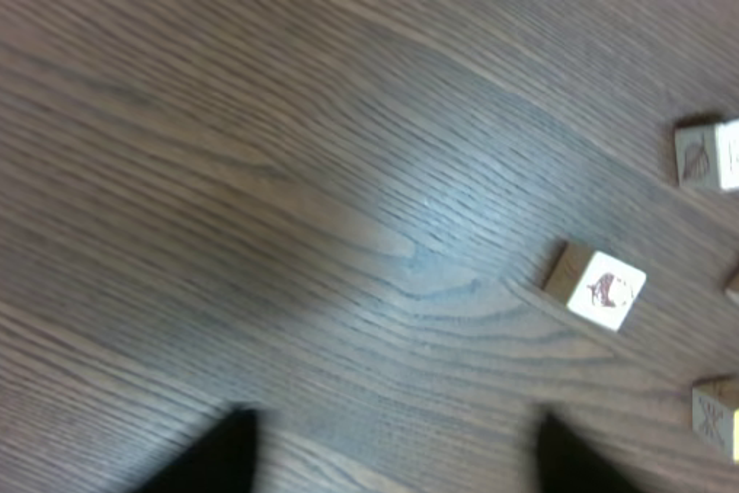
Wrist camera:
Input: If the gripper moves 5.5 centimetres in the direction it points, is it still short of the picture cube at (738, 413), or not?
Output: Yes
Input: Find the left/right offset of the picture cube at (738, 413) relative to the tips of the gripper. Measure in centimetres.
Output: right: 18.8
